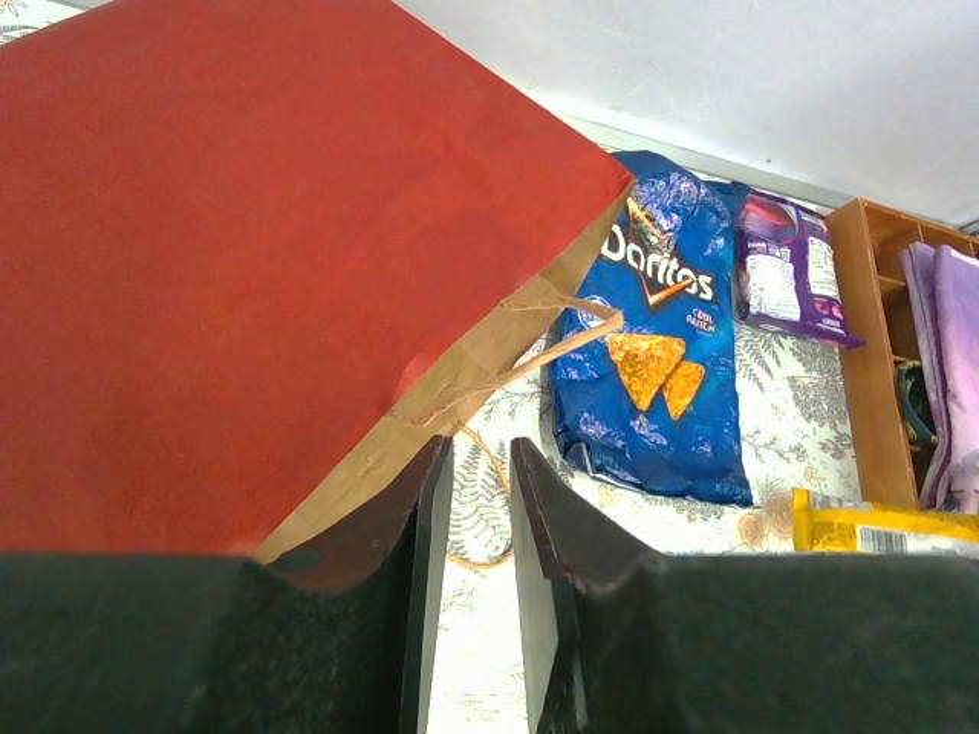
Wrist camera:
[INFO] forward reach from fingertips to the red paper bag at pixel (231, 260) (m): 0.11
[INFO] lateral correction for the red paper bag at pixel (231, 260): left
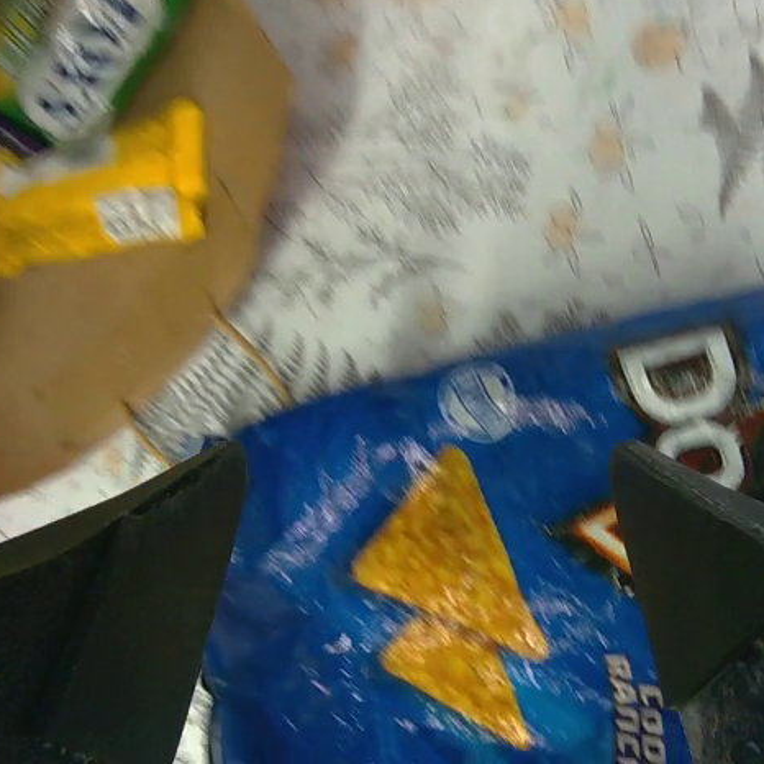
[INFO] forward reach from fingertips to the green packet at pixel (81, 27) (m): 0.23
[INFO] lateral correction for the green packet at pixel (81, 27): left
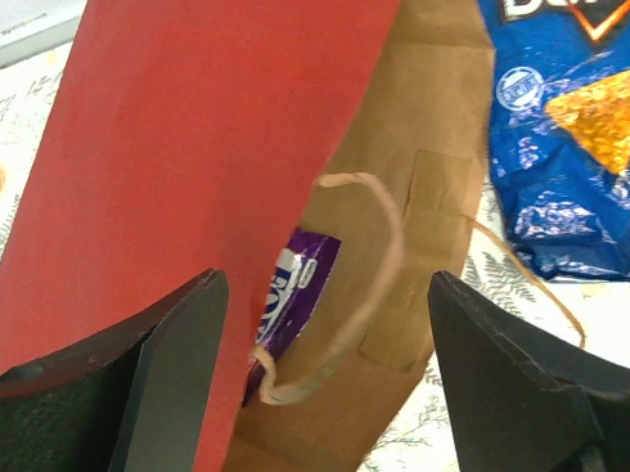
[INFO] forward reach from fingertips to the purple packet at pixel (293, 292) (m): 0.11
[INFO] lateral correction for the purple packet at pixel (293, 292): left
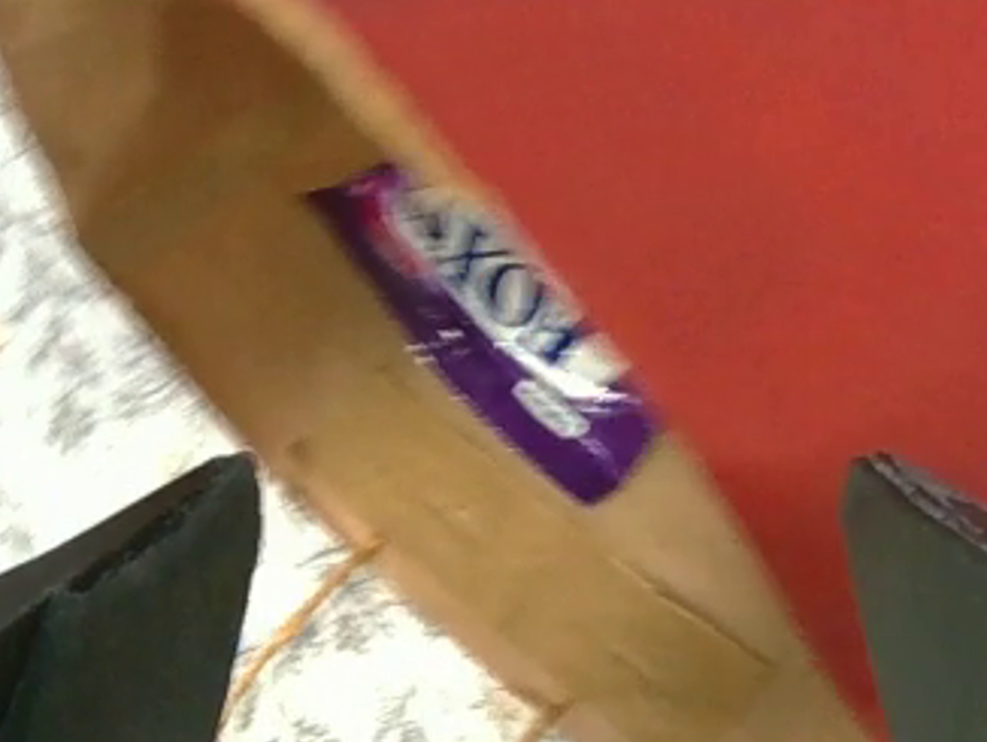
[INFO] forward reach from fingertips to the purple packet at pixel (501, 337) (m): 0.16
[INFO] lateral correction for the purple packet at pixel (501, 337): left
